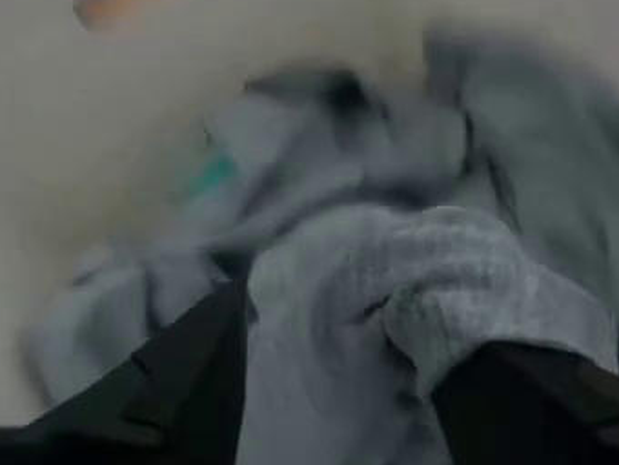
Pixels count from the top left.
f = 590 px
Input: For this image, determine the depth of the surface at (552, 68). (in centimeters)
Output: Around 29.0 cm.
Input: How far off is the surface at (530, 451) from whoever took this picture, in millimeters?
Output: Around 72 mm.
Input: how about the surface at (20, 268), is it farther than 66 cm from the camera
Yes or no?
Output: No.
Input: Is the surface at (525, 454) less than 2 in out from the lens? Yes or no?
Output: No.
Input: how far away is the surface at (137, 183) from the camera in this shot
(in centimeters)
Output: Around 36.2 cm.
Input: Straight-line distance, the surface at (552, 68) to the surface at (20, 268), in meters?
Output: Around 0.277 m.
